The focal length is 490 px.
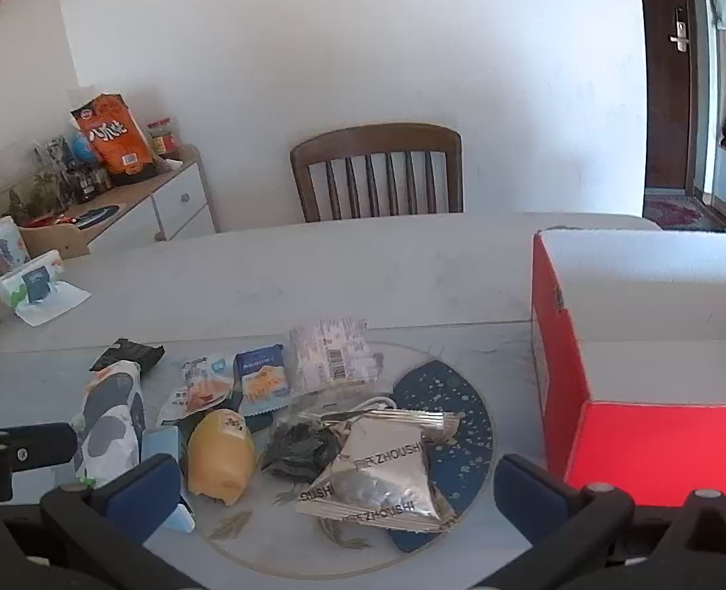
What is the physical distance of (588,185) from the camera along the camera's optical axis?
4.252ft

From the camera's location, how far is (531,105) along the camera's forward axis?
1.216m

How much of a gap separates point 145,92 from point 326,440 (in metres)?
1.321

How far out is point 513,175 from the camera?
1.314m

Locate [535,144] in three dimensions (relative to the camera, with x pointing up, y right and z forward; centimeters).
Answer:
(41.8, 47.2, 126.6)

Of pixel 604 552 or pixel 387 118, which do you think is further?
pixel 387 118

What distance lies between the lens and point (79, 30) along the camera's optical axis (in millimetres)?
1173

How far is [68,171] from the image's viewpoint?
1.112 metres

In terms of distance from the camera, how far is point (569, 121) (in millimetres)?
1221

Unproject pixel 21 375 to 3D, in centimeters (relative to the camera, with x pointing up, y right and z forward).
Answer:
(-9.1, -42.8, 51.2)

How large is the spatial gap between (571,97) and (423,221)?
0.793 meters

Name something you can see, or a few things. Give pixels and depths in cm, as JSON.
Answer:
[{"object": "silver foil pack", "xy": [383, 478], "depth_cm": 27.2}, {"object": "red box", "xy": [703, 441], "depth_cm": 20.9}]

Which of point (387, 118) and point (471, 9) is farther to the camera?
point (387, 118)

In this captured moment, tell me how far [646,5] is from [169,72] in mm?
2688

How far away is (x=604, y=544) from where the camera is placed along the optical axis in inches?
2.70

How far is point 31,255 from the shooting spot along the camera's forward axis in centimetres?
85.9

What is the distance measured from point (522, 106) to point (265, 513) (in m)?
1.225

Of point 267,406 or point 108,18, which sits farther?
point 108,18
